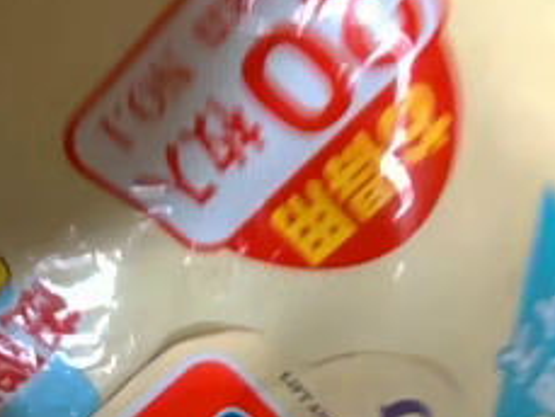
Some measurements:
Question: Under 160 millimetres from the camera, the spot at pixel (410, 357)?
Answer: Yes

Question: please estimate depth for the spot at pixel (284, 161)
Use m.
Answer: From the viewpoint of this photo, the spot at pixel (284, 161) is 0.101 metres away.

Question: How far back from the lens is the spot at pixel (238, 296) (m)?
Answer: In this image, the depth of the spot at pixel (238, 296) is roughly 0.106 metres.

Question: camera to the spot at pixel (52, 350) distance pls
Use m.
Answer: The camera sees the spot at pixel (52, 350) at a depth of 0.104 metres.

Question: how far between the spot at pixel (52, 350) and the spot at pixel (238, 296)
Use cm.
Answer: Measured in 3D, the distance from the spot at pixel (52, 350) to the spot at pixel (238, 296) is 2.5 centimetres.

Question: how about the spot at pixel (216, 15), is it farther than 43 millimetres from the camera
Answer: Yes

